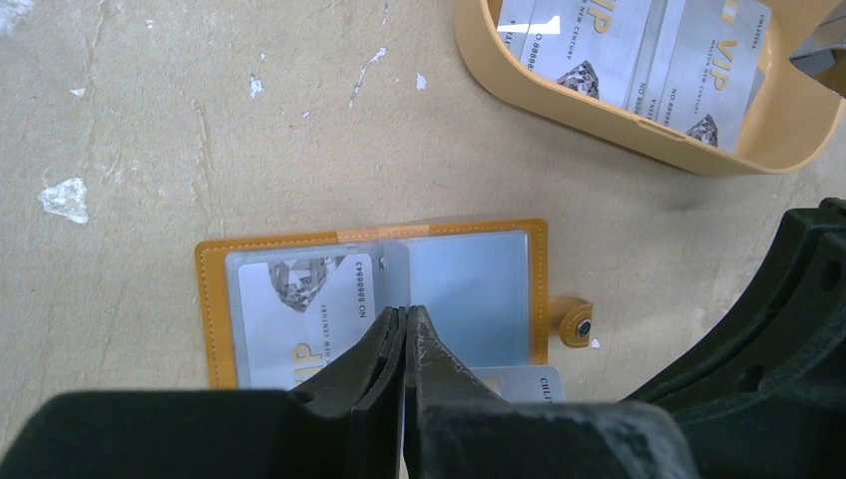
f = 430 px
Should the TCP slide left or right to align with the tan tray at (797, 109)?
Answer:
Right
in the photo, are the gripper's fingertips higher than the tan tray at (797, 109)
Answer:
No
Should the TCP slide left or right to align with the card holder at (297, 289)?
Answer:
Left
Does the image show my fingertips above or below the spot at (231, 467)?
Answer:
Above
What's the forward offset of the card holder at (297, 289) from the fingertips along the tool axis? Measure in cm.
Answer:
Approximately 2.4 cm
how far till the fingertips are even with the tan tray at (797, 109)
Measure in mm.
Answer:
Approximately 117 mm
